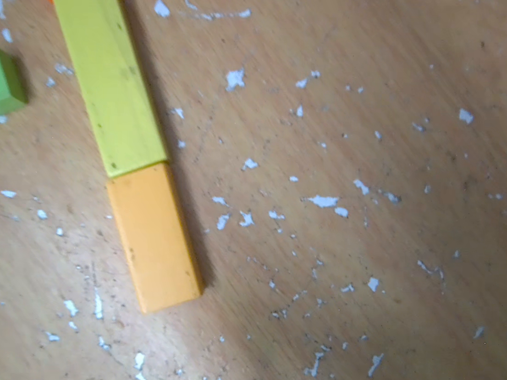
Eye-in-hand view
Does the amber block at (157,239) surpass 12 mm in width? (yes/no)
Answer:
Yes
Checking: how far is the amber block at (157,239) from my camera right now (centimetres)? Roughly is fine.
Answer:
Approximately 14 cm
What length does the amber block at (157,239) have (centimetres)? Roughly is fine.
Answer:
Approximately 6 cm
